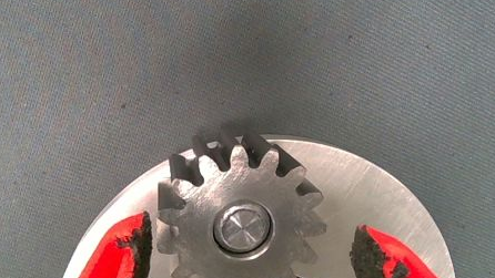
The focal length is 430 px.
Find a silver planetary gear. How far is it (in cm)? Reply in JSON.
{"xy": [239, 203], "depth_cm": 9.4}
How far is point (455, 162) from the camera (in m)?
0.142
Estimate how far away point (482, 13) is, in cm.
13.5
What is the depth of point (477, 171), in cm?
14.4
